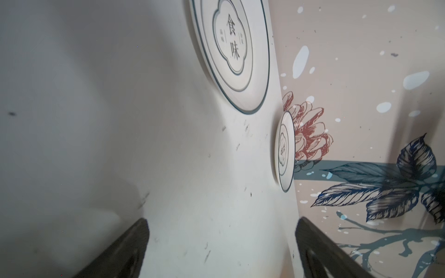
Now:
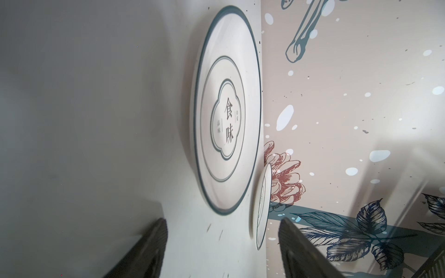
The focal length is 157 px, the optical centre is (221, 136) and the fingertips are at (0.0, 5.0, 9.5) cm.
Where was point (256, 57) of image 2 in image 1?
out of view
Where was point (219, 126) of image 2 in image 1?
[223, 36]
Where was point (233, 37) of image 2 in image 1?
out of view
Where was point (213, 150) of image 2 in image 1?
[219, 53]
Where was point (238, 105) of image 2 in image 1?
[242, 29]
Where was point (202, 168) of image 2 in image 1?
[209, 57]
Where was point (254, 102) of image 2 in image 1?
[261, 37]
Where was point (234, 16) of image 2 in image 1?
out of view
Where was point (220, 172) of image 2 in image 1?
[229, 79]
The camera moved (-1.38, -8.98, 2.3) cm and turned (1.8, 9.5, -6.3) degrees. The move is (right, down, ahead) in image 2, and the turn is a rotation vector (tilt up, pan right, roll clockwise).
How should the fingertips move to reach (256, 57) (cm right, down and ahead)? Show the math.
Same point in image 1: out of view, so can't triangulate
Depth ~ 21.4 cm
Right of the camera ~ 4.8 cm
Down from the camera ~ -10.0 cm
From the fingertips = (right, down, depth) - fingertips = (4.8, -10.0, 21.4) - (0.0, 5.0, 9.5) = (4.8, -15.0, 11.9) cm
If I closed now, would that point be between the fingertips? no
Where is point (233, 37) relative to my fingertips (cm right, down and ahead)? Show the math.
Same point in image 1: out of view, so can't triangulate
Depth ~ 15.3 cm
Right of the camera ~ 1.2 cm
Down from the camera ~ -9.0 cm
From the fingertips = (right, down, depth) - fingertips = (1.2, -9.0, 15.3) - (0.0, 5.0, 9.5) = (1.2, -14.0, 5.8) cm
If I closed now, would that point be between the fingertips? no
